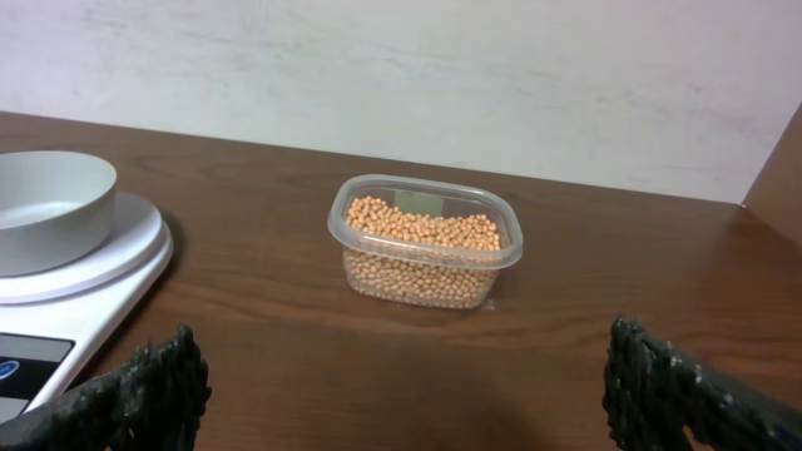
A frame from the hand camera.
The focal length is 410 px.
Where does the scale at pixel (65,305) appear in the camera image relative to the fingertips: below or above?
above
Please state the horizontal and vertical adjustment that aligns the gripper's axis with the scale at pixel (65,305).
left: 22.8 centimetres; down: 9.4 centimetres
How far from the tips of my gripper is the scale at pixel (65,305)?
29.1 centimetres
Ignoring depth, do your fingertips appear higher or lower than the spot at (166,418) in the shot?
higher
